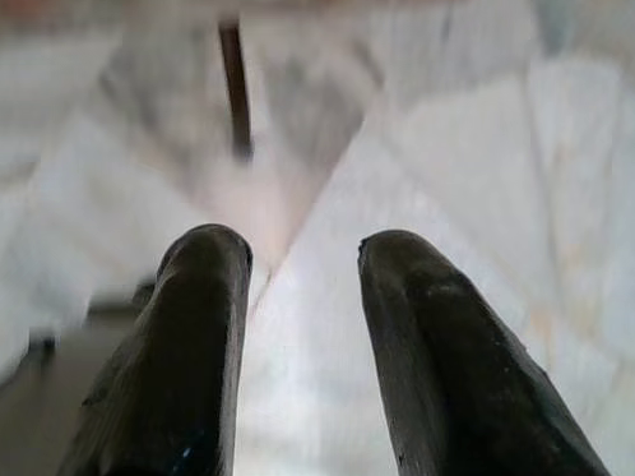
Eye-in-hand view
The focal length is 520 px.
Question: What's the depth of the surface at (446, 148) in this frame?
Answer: 27 inches.

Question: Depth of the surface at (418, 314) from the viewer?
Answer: 3 inches.

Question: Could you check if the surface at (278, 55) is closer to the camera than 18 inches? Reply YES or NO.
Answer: NO.

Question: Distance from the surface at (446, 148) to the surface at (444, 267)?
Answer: 25 inches.

